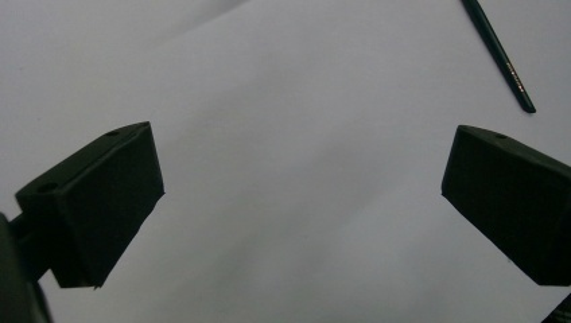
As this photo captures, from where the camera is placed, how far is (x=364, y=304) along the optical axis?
14.8cm

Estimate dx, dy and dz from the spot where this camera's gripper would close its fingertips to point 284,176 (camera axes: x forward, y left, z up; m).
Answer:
(0.068, 0.005, -0.014)

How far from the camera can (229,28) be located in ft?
0.73

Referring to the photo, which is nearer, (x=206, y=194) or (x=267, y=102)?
(x=206, y=194)

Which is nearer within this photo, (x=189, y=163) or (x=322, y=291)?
(x=322, y=291)

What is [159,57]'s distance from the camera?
213 mm

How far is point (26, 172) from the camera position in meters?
0.18

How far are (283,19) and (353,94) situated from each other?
0.09m

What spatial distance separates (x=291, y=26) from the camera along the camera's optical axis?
0.22 m

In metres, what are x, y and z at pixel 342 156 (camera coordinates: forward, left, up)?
(0.180, -0.035, 0.003)

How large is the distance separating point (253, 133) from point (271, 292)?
0.307 ft

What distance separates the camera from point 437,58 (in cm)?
21.1

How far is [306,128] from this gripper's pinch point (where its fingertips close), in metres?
0.08

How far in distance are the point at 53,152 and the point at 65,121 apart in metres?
0.02

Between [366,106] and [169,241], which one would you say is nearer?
[169,241]

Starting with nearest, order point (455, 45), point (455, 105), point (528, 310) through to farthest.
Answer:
point (528, 310) → point (455, 105) → point (455, 45)

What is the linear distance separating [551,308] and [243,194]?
17.0cm

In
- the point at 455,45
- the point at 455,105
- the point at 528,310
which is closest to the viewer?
the point at 528,310

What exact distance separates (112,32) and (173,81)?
0.07 metres

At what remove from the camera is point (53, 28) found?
223 mm

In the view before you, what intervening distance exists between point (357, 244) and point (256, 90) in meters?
0.12

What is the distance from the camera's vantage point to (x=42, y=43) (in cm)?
21.7

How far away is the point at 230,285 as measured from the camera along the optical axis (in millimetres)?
151

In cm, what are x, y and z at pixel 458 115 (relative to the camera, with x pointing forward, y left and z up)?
(19.1, -11.4, 3.1)

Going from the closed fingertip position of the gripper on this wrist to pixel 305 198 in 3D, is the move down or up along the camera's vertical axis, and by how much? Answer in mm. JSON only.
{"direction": "down", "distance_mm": 26}

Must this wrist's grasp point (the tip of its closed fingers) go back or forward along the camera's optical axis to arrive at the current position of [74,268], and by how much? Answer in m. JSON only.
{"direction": "back", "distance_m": 0.048}

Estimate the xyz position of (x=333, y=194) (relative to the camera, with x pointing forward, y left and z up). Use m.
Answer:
(0.171, -0.028, -0.019)
